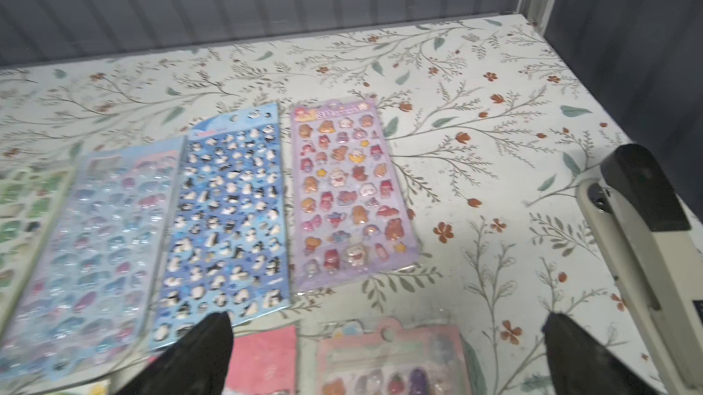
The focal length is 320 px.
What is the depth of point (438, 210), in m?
0.275
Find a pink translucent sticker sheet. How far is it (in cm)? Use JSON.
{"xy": [355, 239], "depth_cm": 25.8}
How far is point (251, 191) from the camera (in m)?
0.293
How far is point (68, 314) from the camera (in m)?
0.226
